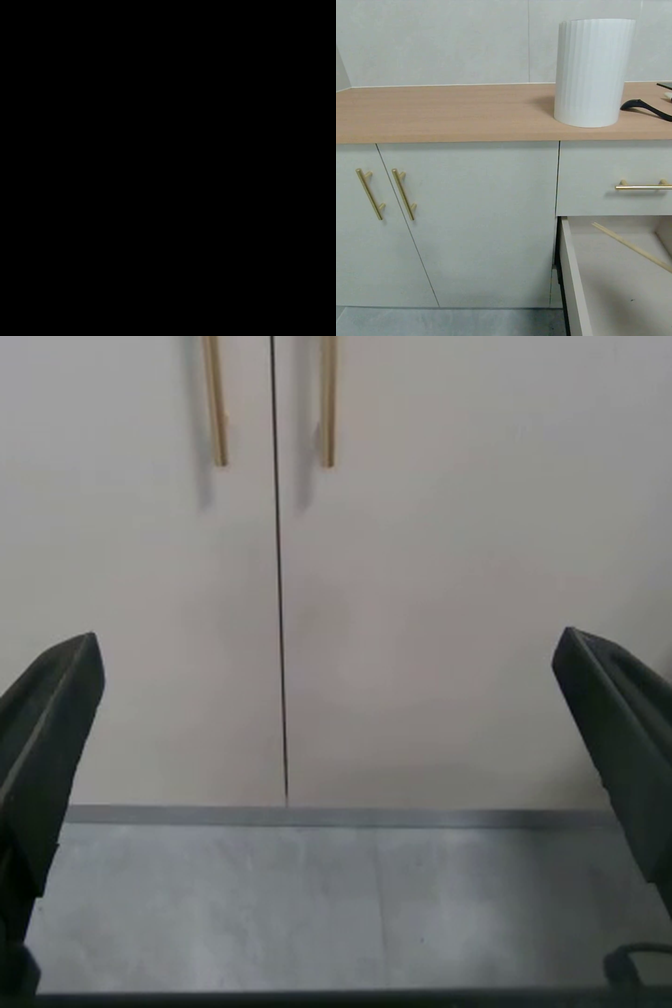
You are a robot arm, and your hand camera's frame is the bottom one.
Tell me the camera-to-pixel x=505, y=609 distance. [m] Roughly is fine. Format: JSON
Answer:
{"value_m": 0.61}
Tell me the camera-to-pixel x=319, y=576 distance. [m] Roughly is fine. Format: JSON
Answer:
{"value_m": 0.57}
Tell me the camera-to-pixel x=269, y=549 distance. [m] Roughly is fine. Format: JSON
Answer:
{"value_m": 0.55}
